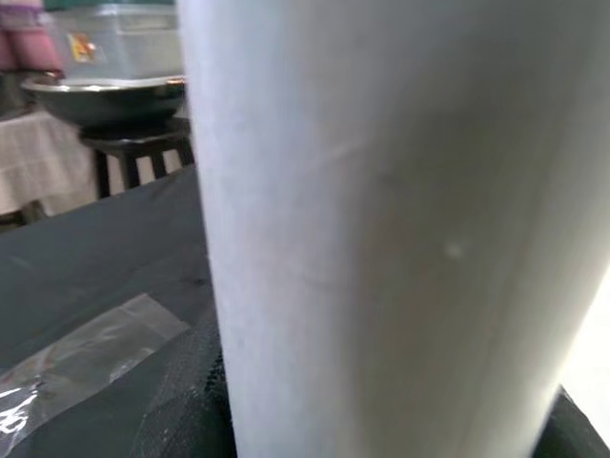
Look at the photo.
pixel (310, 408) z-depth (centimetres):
5.8
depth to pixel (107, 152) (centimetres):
83.8
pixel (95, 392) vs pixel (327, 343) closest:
pixel (327, 343)
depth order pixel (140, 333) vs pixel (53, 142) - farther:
pixel (53, 142)
